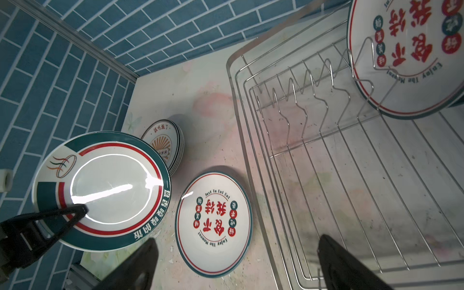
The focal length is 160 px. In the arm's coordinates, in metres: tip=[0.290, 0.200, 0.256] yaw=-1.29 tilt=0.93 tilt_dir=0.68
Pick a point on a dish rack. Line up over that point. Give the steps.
Dish rack: at (356, 175)
Going straight down, the gripper lands at: (296, 226)
Gap right in the image ≈ 0.109 m
Gap up in the image ≈ 0.076 m
Image right, in the arm's axes = (cos(yaw), sin(yaw)) = (cos(-1.29), sin(-1.29)) = (0.277, -0.961)
Image up, in the arm's axes = (-sin(yaw), cos(yaw)) = (0.961, 0.277)
Move = gap right × image right + gap up × image up = 0.109 × (0.277, -0.961) + 0.076 × (0.961, 0.277) = (0.103, -0.084) m
Target = tip + move = (0.290, 0.200) + (0.103, -0.084) = (0.393, 0.116) m
Distance to move = √(0.103² + (-0.084)²) = 0.133 m
Already lined up (within 0.02 m)? 0.133 ≥ 0.02, so no
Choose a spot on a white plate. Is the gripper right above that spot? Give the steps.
White plate: at (418, 39)
Going straight down, the gripper lands at: (296, 226)
Gap right in the image ≈ 0.183 m
Gap up in the image ≈ 0.200 m
Image right, in the arm's axes = (cos(yaw), sin(yaw)) = (cos(-1.29), sin(-1.29)) = (0.277, -0.961)
Image up, in the arm's axes = (-sin(yaw), cos(yaw)) = (0.961, 0.277)
Move = gap right × image right + gap up × image up = 0.183 × (0.277, -0.961) + 0.200 × (0.961, 0.277) = (0.243, -0.120) m
Target = tip + move = (0.290, 0.200) + (0.243, -0.120) = (0.533, 0.080) m
Distance to move = √(0.243² + (-0.120)²) = 0.271 m
Lined up (within 0.02 m)? 0.271 ≥ 0.02, so no
